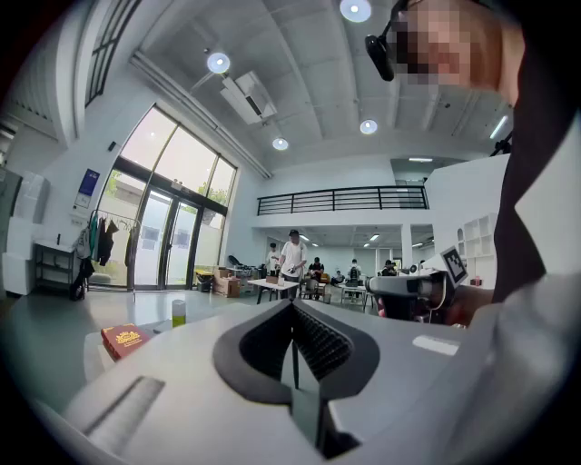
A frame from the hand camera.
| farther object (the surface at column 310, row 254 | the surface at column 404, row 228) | surface at column 310, row 254 |
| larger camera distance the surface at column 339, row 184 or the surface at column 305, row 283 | surface at column 339, row 184 |
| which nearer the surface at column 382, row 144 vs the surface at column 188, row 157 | surface at column 188, row 157 |
